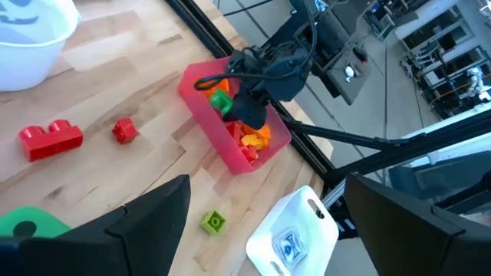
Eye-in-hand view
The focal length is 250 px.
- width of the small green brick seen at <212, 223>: 1.5 inches
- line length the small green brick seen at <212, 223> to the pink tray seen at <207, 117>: 8.1 inches
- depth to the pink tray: 20.0 inches
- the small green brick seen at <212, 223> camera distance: 17.0 inches
